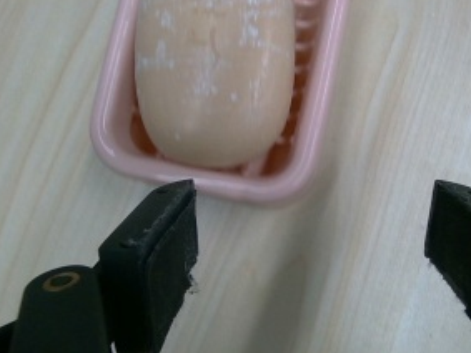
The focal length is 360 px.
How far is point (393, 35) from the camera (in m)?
0.163
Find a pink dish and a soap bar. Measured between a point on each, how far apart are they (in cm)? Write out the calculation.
Pink dish: at (270, 180), depth ≈ 12.6 cm
Soap bar: at (213, 35), depth ≈ 12.0 cm
Difference in the image plane ≈ 5.2 cm
Depth difference = 12.6 − 12.0 = 0.6 cm
Total distance = √(difference in the image plane² + depth difference²) = √(5.2² + 0.6²) = 5.2 cm
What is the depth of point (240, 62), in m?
0.119
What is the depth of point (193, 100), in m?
0.119
